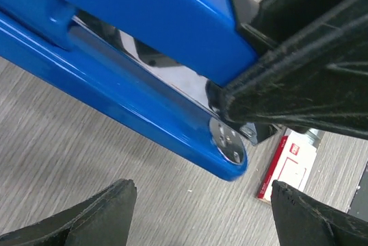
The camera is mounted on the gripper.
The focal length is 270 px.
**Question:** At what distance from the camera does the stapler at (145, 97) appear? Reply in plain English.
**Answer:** The camera is 101 mm from the stapler at (145, 97).

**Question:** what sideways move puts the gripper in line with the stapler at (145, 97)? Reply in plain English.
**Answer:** For the stapler at (145, 97): 20 mm left.

